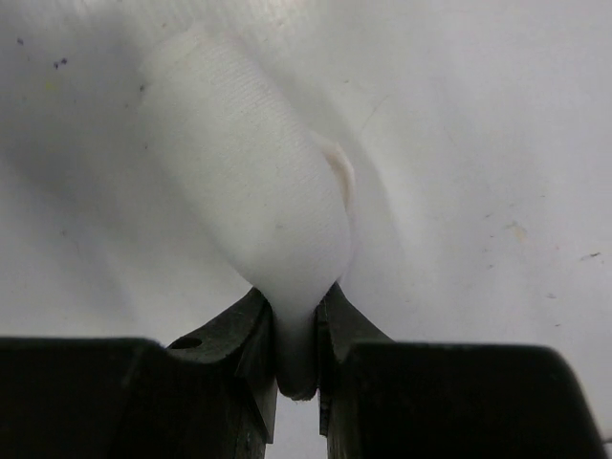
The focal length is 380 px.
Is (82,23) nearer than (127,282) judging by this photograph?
Yes

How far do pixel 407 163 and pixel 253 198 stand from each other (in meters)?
0.101

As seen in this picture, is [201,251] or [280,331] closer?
[280,331]

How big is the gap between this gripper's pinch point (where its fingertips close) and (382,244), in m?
0.057

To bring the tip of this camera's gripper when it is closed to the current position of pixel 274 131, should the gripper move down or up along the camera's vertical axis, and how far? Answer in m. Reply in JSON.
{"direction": "up", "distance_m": 0.044}

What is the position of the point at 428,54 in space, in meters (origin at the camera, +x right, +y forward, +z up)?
(0.051, 0.164, 0.076)

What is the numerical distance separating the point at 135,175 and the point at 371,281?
125 mm

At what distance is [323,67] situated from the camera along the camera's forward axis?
0.162m

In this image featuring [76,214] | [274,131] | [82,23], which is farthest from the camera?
[76,214]

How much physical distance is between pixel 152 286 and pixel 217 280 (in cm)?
3.2

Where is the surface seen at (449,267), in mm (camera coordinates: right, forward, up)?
(71, 196, -21)

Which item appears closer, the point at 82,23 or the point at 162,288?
the point at 82,23

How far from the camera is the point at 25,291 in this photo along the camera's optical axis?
0.183 metres

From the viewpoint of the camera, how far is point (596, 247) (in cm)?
19.8

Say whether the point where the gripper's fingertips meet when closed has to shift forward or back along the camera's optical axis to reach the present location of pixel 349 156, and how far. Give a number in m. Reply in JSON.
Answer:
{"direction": "forward", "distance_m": 0.025}

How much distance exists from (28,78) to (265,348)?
155 mm

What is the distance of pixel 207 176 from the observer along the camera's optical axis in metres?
0.102

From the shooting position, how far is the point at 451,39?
0.163m

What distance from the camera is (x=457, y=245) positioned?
7.56 inches

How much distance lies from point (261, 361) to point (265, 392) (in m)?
0.014

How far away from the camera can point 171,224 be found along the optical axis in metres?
0.178

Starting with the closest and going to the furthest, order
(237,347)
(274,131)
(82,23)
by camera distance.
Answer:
(237,347), (274,131), (82,23)

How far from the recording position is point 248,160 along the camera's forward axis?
0.327 feet

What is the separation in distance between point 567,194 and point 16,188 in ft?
0.864

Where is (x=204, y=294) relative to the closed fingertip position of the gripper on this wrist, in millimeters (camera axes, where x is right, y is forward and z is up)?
(-50, 41, -15)

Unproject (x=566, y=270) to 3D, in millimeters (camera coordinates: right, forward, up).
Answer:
(137, 201, -23)

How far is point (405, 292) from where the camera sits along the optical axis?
0.198 metres
